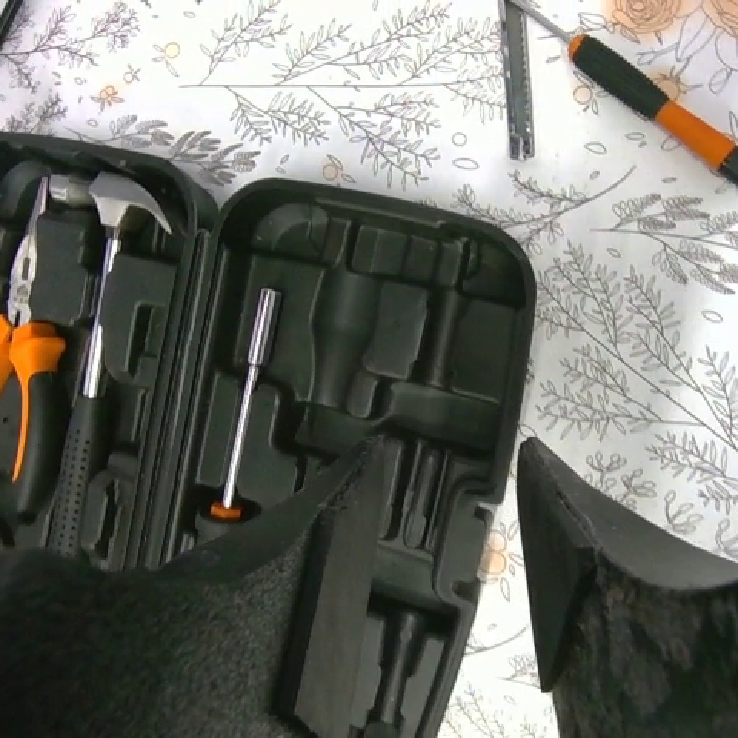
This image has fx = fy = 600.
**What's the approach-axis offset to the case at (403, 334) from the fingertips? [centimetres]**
9.0cm ahead.

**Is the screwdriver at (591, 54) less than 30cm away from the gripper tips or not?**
yes

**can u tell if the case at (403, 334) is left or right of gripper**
My answer: left.

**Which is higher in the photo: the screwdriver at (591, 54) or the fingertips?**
In the photo, the screwdriver at (591, 54) appears higher than the fingertips.

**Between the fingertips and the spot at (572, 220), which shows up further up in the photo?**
The spot at (572, 220) is further up in the photo.

